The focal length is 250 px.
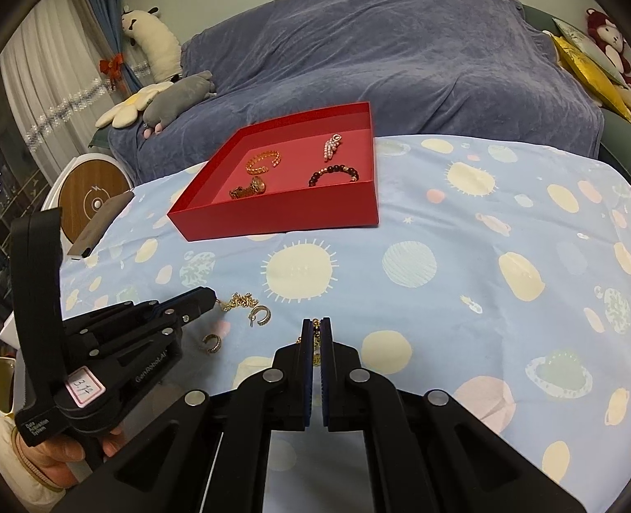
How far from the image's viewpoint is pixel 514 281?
157 mm

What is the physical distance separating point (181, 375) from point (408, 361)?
0.182 meters

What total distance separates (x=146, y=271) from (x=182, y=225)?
0.087 meters

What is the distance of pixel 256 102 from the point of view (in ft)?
2.547

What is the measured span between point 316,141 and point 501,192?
0.288m

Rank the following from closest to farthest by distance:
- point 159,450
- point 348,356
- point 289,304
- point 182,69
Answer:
point 159,450
point 348,356
point 289,304
point 182,69

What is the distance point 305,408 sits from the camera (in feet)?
0.224

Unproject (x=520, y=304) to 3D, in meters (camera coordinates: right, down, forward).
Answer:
(0.158, 0.036, 0.145)

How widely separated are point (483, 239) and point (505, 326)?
8.4 cm

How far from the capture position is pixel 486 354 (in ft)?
0.441

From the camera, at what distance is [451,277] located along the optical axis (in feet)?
0.593

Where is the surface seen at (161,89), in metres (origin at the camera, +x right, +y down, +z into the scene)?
(-0.825, -0.897, 0.944)

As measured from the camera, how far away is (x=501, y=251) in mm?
176

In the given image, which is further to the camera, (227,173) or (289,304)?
(227,173)

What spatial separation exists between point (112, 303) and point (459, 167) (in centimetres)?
49.3

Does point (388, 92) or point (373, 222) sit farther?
point (388, 92)

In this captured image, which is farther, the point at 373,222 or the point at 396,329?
the point at 373,222

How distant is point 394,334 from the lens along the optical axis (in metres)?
0.166

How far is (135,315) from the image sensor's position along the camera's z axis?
0.487 feet

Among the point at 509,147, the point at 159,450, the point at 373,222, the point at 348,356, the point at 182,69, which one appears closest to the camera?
the point at 159,450

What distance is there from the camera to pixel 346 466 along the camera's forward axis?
4.48 inches

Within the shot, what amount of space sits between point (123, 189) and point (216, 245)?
1.166 metres

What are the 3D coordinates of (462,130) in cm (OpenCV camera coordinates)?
(45.0, -38.8, 61.5)
